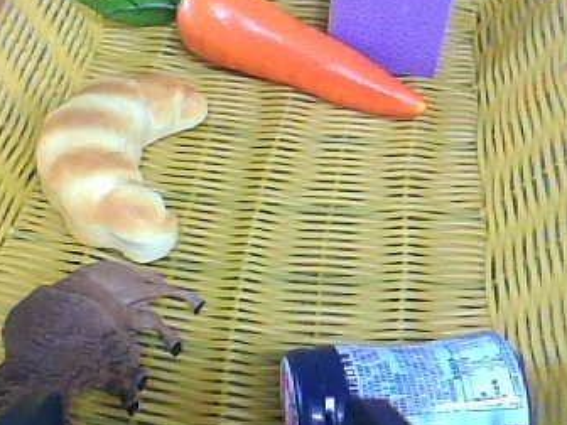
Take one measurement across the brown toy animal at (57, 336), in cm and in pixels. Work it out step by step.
Real span ≈ 5.9 cm
Endpoints: (9, 314), (145, 377)
Span in pixels = √((145 - 9)² + (377 - 314)²) = 150 px
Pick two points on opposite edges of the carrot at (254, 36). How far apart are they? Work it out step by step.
Real span ≈ 4.0 cm
Endpoints: (239, 72), (269, 1)
Span in pixels = √((269 - 239)² + (72 - 1)²) = 77 px
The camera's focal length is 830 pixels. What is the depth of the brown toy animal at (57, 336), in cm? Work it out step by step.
Distance = focal length · real span / span in pixels = 830 · 5.9 / 150 = 32.6 cm
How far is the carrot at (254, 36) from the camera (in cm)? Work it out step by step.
Distance = focal length · real span / span in pixels = 830 · 4.0 / 77 = 43.1 cm
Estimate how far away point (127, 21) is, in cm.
46.6
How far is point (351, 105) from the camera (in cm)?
43.4
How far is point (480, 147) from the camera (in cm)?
41.8
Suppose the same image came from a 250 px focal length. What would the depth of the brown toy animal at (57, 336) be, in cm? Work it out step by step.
Distance = focal length · real span / span in pixels = 250 · 5.9 / 150 = 9.8 cm
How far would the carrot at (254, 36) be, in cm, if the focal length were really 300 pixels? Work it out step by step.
Distance = focal length · real span / span in pixels = 300 · 4.0 / 77 = 15.6 cm
